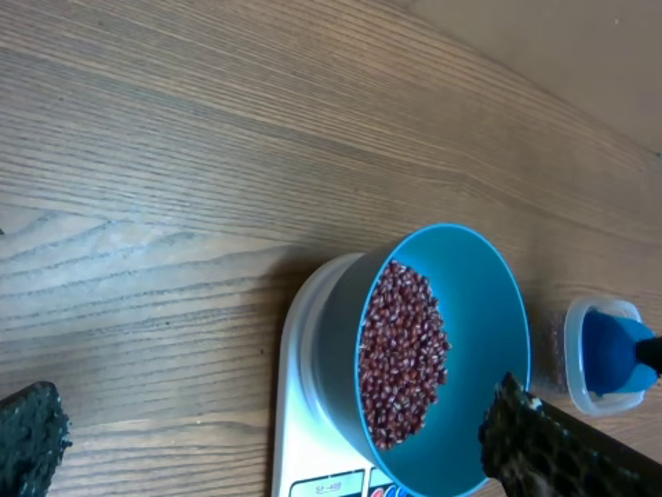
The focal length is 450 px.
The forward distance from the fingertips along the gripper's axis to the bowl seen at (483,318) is 21.2 cm.
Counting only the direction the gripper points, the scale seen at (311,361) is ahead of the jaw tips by 15.9 cm.
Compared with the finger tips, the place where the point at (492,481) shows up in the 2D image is lower.
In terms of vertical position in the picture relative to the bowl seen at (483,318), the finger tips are further down.
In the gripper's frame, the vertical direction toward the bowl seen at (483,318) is down.
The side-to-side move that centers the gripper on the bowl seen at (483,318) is 15.1 cm to the right.
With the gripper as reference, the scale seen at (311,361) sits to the right.
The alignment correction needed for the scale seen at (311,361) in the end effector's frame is 1.8 cm to the right and 12.1 cm down.
